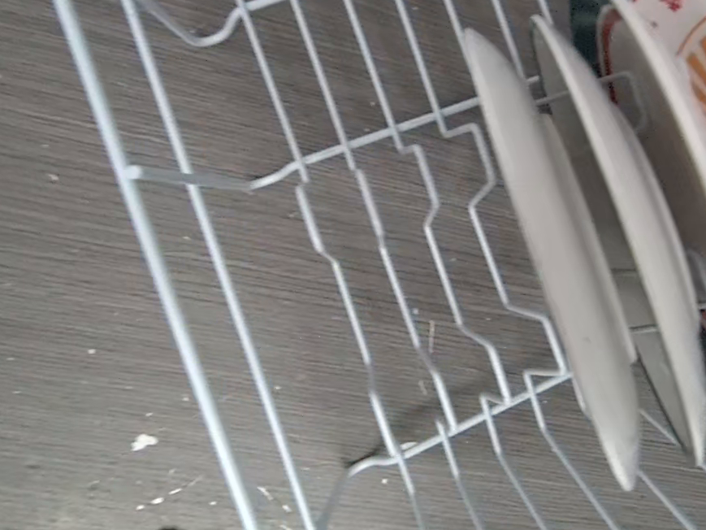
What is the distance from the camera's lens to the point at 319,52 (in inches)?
11.96

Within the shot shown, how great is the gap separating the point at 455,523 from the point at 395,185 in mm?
177

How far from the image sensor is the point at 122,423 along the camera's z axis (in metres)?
0.31

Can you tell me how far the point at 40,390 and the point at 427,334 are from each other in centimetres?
19.4

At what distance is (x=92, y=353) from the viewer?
310 millimetres

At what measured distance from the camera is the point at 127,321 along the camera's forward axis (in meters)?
0.31

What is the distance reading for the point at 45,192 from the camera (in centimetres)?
31.1

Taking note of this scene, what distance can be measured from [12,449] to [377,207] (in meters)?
0.21

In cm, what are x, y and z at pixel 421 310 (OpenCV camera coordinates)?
(4.0, 2.3, 30.2)

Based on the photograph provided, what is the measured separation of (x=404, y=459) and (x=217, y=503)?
97 millimetres

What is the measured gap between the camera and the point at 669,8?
0.21 metres

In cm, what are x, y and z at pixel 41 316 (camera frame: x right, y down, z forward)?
(-14.9, 2.3, 31.1)

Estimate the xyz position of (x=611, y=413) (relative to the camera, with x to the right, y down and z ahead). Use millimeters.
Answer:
(74, 40, 146)

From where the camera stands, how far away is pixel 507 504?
0.30 m

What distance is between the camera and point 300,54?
0.30m

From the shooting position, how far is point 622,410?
14.6 cm

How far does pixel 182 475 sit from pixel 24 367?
0.09 m

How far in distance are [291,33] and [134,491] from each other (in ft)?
0.77
